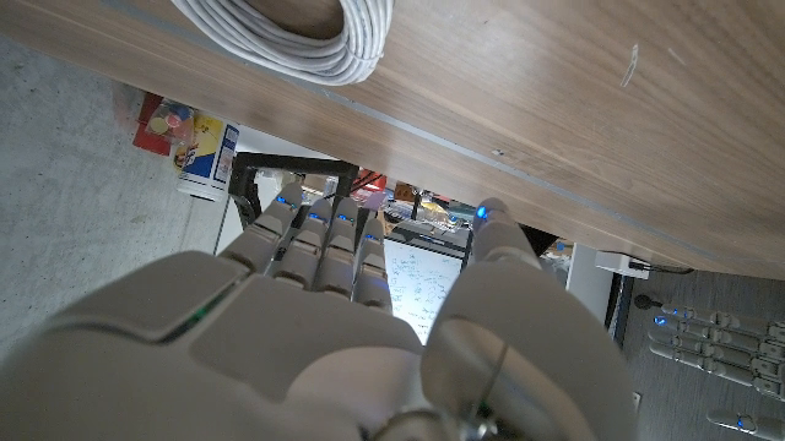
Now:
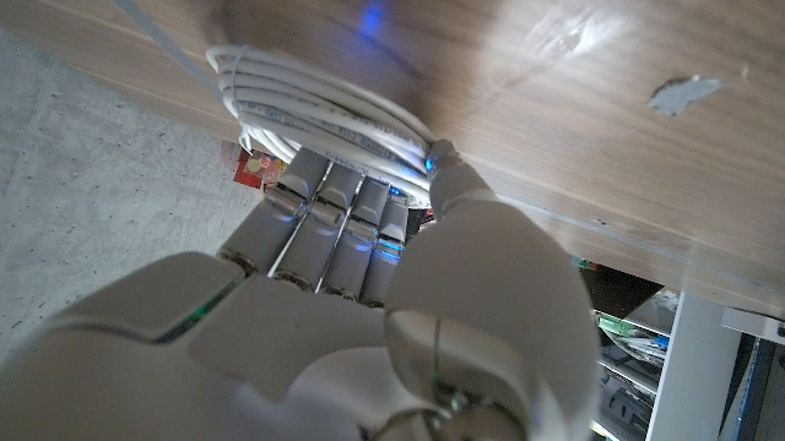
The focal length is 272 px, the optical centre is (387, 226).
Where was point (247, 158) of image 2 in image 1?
[149, 117]
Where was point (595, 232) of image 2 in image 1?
[498, 169]
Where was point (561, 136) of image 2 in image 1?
[452, 26]
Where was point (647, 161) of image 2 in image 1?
[518, 54]
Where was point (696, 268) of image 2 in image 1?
[572, 203]
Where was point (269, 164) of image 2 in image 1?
[178, 124]
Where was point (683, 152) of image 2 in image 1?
[540, 37]
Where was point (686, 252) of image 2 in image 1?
[562, 182]
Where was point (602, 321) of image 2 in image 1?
hidden
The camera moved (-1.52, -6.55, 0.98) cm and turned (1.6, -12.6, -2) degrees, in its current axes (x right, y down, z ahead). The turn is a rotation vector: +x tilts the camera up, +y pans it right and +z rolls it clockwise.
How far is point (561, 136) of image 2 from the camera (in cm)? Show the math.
In image 1: (452, 26)
Lens distortion: small, but non-square pixels can throw off triangulation
Estimated depth ≈ 15.6 cm
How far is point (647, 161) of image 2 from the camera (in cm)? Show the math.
In image 1: (518, 54)
Lens distortion: small, but non-square pixels can throw off triangulation
Estimated depth ≈ 15.4 cm
